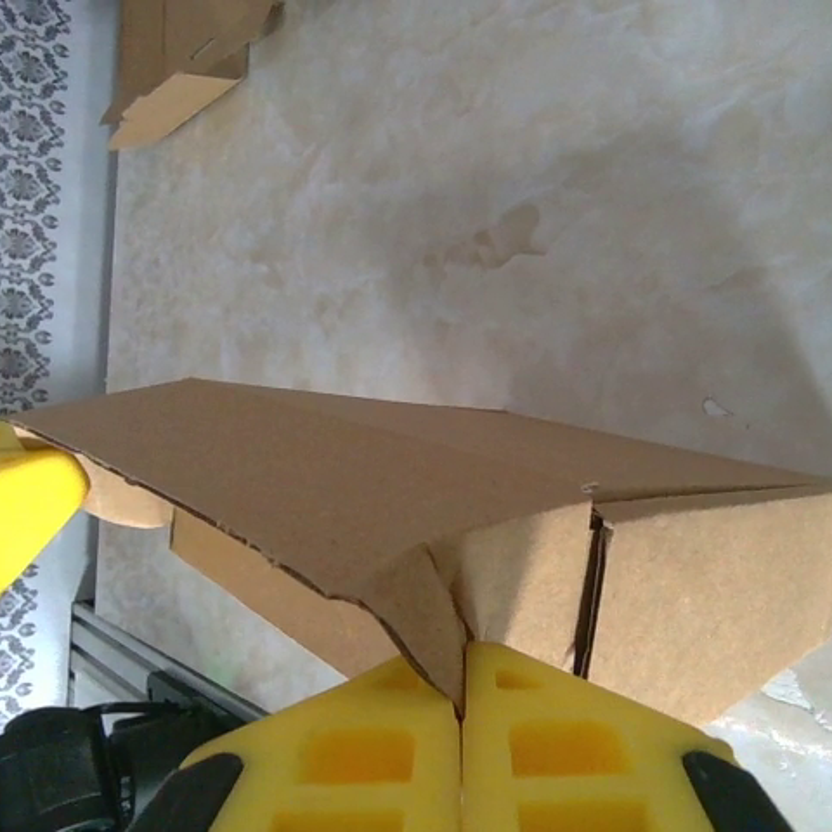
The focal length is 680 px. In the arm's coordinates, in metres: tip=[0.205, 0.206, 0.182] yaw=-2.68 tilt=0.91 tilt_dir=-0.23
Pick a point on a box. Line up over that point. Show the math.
Box: at (423, 494)
Where the gripper would land: (605, 636)
Error right in the image ≈ -0.008 m
Error up in the image ≈ 0.025 m
Image right, in the arm's axes = (cos(yaw), sin(yaw)) = (cos(-2.68), sin(-2.68)) = (-0.895, -0.445)
Image up, in the arm's axes = (-sin(yaw), cos(yaw)) = (0.445, -0.895)
Move = error right × image right + error up × image up = -0.008 × (-0.895, -0.445) + 0.025 × (0.445, -0.895) = (0.018, -0.019) m
Target = tip + move = (0.205, 0.206) + (0.018, -0.019) = (0.223, 0.187) m
Distance to move = √(0.018² + (-0.019)²) = 0.026 m
Lined up already (within 0.02 m)? 0.026 ≥ 0.02, so no
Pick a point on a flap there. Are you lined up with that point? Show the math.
Flap there: at (441, 626)
Where the gripper would land: (605, 636)
Error right in the image ≈ 0.008 m, after correcting for the viewing angle (in raw pixels, the point is left of the landing spot)
Error up in the image ≈ 0.010 m
Image right, in the arm's axes = (cos(yaw), sin(yaw)) = (cos(-2.68), sin(-2.68)) = (-0.895, -0.445)
Image up, in the arm's axes = (-sin(yaw), cos(yaw)) = (0.445, -0.895)
Move = error right × image right + error up × image up = 0.008 × (-0.895, -0.445) + 0.010 × (0.445, -0.895) = (-0.003, -0.013) m
Target = tip + move = (0.205, 0.206) + (-0.003, -0.013) = (0.202, 0.193) m
Distance to move = √((-0.003)² + (-0.013)²) = 0.013 m
Lined up (within 0.02 m)? 0.013 < 0.02, so yes
